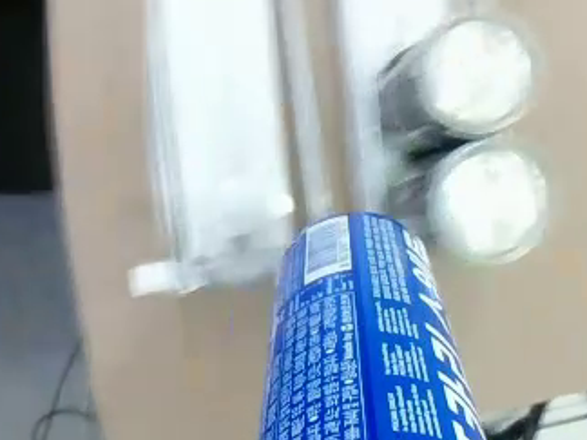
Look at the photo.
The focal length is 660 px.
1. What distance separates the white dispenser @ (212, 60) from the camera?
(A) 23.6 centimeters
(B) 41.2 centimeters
B
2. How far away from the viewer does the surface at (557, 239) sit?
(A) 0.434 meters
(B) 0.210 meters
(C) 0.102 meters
A
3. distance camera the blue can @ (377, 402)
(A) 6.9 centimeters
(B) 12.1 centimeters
B
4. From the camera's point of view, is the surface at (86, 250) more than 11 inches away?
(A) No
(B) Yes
B
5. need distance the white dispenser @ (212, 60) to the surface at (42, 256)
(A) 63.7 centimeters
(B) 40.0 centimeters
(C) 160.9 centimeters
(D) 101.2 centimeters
D
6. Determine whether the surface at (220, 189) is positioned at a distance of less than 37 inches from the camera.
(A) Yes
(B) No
A
